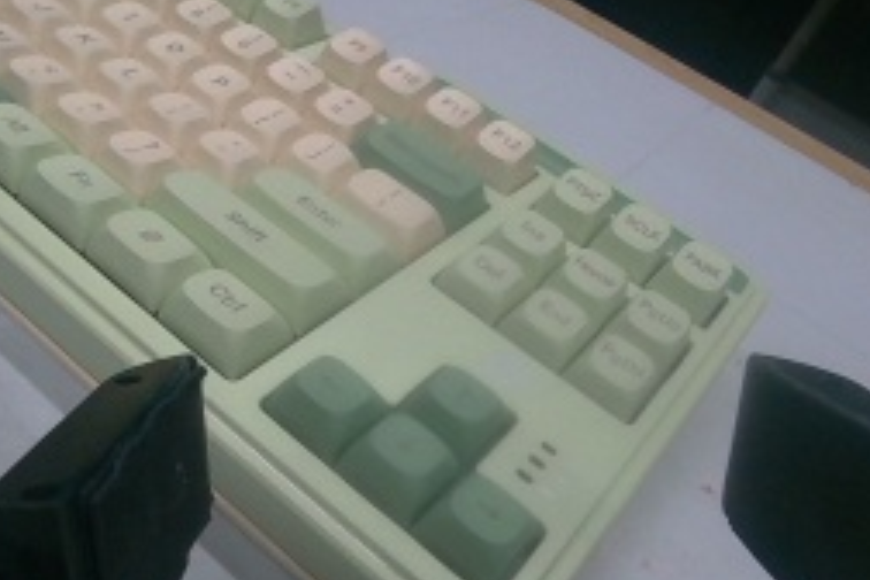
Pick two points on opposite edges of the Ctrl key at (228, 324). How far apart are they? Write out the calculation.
True size ≈ 2.2 cm
Edges: (183, 283), (265, 357)
Apparent size = √((265 − 183)² + (357 − 283)²) = 110 px
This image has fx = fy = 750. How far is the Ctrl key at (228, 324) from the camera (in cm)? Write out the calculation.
Distance from the camera = focal length × true size ÷ apparent size = 750 × 2.2 ÷ 110 = 15.0 cm
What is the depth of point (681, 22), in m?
1.561
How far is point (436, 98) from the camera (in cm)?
21.6
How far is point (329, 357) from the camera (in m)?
0.150
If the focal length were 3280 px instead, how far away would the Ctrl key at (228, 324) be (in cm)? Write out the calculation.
Distance from the camera = focal length × true size ÷ apparent size = 3280 × 2.2 ÷ 110 = 65.6 cm
